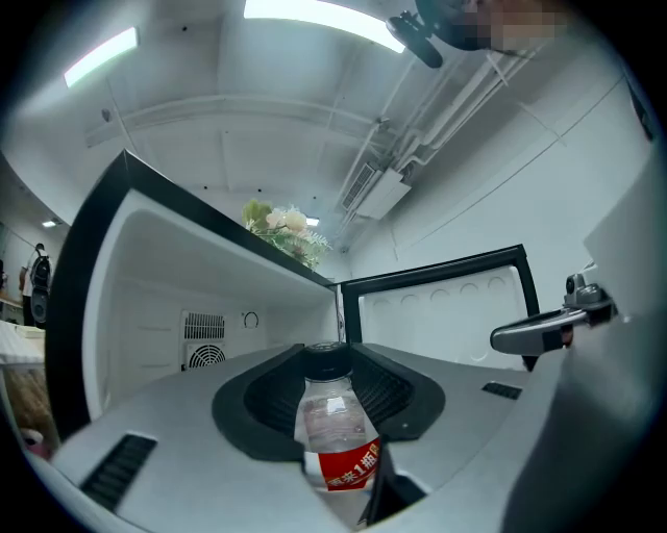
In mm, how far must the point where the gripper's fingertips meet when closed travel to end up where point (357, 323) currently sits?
232

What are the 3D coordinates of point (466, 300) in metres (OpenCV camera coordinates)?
(0.255, 0.065, 0.246)

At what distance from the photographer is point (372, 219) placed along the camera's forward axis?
351.4 cm

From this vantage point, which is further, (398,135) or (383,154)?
(383,154)

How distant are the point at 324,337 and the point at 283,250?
0.231 metres

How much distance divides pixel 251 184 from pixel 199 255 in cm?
322.7

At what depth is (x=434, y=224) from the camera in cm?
201.7

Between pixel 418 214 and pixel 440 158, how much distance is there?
3.103ft

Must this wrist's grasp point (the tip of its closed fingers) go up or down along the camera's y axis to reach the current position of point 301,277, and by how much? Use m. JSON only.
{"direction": "up", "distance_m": 0.037}

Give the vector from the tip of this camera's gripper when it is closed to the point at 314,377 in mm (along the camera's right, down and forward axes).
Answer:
(-21, 24, -14)

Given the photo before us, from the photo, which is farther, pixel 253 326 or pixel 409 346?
pixel 253 326

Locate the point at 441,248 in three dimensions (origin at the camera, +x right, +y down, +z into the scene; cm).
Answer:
(148.6, -25.4, 191.3)

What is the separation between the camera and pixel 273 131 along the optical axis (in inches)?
68.03

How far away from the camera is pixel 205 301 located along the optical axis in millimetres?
255

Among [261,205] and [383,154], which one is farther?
[383,154]

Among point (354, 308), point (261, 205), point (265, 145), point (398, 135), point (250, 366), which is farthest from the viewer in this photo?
point (265, 145)

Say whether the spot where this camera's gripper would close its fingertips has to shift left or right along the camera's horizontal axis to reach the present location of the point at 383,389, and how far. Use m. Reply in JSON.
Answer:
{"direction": "right", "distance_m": 0.018}

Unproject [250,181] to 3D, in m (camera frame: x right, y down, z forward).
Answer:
(-1.531, -1.576, 2.502)

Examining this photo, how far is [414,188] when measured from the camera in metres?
2.369

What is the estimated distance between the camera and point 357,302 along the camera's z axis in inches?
13.46

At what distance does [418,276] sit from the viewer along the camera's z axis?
11.61 inches

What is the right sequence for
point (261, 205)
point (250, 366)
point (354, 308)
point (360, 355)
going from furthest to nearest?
point (354, 308) → point (261, 205) → point (360, 355) → point (250, 366)

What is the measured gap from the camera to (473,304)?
9.33 inches

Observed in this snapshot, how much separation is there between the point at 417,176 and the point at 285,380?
3.029 metres

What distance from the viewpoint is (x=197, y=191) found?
7.776 feet

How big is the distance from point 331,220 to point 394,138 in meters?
2.182

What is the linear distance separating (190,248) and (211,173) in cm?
332.1
